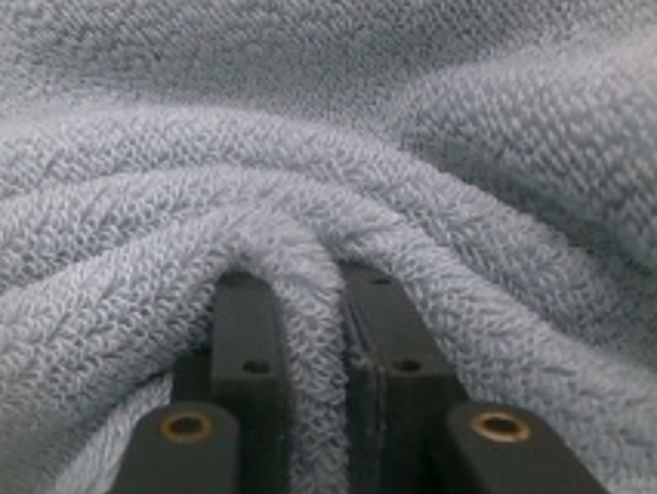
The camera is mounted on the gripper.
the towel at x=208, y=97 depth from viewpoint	15.4 centimetres
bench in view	no
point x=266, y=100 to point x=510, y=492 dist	11.1 centimetres
